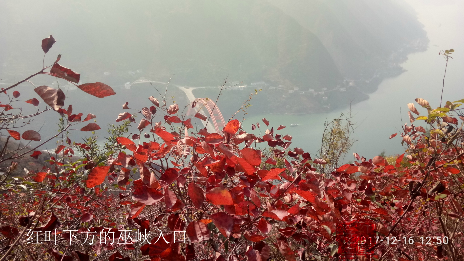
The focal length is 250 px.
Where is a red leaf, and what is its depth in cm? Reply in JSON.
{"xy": [97, 89], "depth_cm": 39.0}
